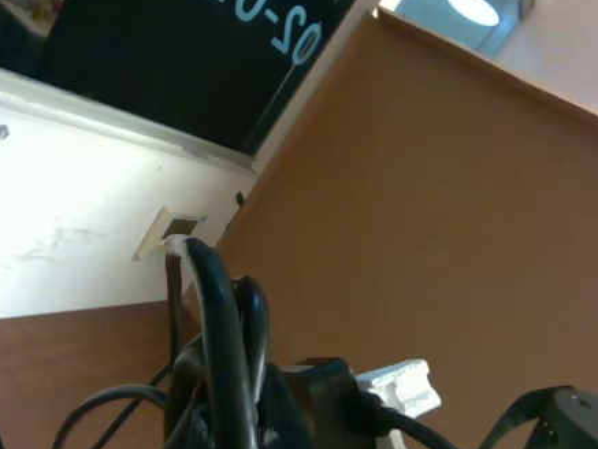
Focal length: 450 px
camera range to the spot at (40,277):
27.5 in.
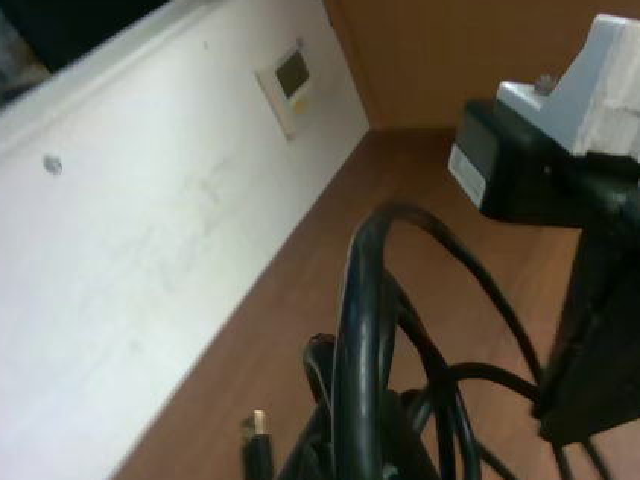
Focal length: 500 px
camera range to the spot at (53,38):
53.2 in.
